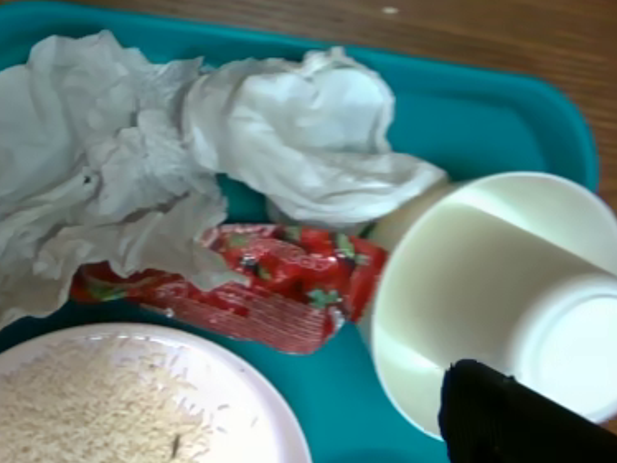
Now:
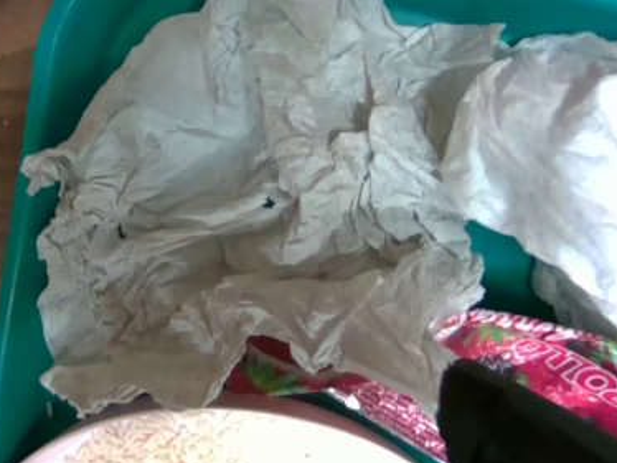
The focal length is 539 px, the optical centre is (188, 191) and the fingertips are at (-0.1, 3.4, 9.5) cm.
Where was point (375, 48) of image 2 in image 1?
[138, 78]
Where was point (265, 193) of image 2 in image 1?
[82, 173]
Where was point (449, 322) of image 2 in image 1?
[208, 236]
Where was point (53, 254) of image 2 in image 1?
out of view
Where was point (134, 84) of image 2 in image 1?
out of view
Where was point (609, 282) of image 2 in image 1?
[271, 186]
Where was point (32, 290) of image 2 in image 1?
out of view
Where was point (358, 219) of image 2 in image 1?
[147, 185]
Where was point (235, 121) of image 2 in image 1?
[59, 134]
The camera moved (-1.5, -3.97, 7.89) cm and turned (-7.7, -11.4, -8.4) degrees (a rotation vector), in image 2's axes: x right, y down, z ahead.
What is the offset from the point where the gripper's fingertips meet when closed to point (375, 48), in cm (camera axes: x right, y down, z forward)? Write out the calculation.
Match in image 1: (138, 78)
Lens distortion: small
Corrected for the turn = (138, 78) rotated by (7.7, 11.4, 8.4) degrees = (269, 1)
Parallax in x = 269 - 375 = -106 px
Pixels from centre = 269 - 188 = 81 px
Depth = (focal length * move right - pixels from centre * move ahead) / parallax = (539 * (-1.5) - 81 * 7.89) / (-106) = (-808.5 - 639.09) / (-106) = -1447.59 / (-106) = 13.7 cm
Right of the camera = (x - centre x) * depth / focal length = (375 - 188) * 13.7 / 539 = 4.8 cm
Down from the camera = (y - centre y) * depth / focal length = (48 - 191) * 13.7 / 539 = -3.6 cm
From the fingertips = (right, down, depth) - fingertips = (4.8, -3.6, 13.7) - (-0.1, 3.4, 9.5) = (4.9, -7.0, 4.2) cm
Is that point where the fingertips would close? no
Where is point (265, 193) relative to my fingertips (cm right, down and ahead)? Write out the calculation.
Match in image 1: (82, 173)
Lens distortion: small
Corrected for the turn = (82, 173) rotated by (7.7, 11.4, 8.4) degrees = (199, 93)
Parallax in y = 93 - 193 = -100 px
Pixels from centre = 93 - 191 = -98 px
Depth = (focal length * move down - pixels from centre * move ahead) / parallax = (539 * (-3.97) - (-98) * 7.89) / (-100) = (-2139.83 - (-773.22)) / (-100) = -1366.61 / (-100) = 13.7 cm
Right of the camera = (x - centre x) * depth / focal length = (265 - 188) * 13.7 / 539 = 2.0 cm
Down from the camera = (y - centre y) * depth / focal length = (193 - 191) * 13.7 / 539 = 0.1 cm
From the fingertips = (right, down, depth) - fingertips = (2.0, 0.1, 13.7) - (-0.1, 3.4, 9.5) = (2.1, -3.3, 4.2) cm
Is that point where the fingertips would close? no
